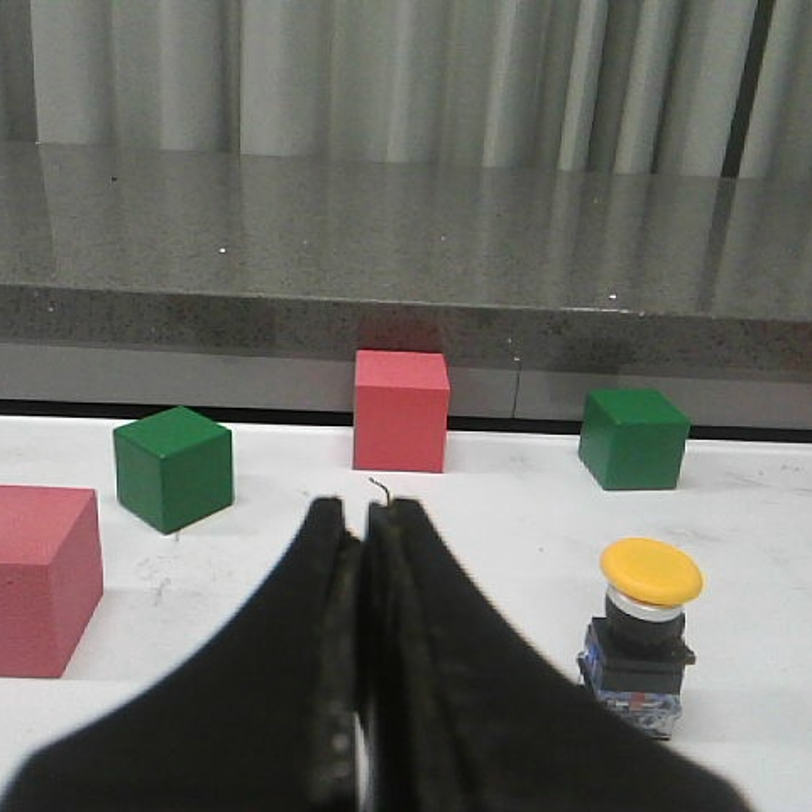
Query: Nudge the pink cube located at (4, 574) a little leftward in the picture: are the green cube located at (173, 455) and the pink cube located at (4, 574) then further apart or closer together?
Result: Further apart.
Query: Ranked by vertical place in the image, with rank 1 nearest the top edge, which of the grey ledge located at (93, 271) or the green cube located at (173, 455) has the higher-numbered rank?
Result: The green cube.
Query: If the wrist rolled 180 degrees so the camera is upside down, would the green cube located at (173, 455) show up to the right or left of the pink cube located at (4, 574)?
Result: Left.
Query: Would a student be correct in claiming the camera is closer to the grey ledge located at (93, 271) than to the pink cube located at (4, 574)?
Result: No.
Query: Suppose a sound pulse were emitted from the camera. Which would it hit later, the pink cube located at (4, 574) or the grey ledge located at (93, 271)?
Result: The grey ledge.
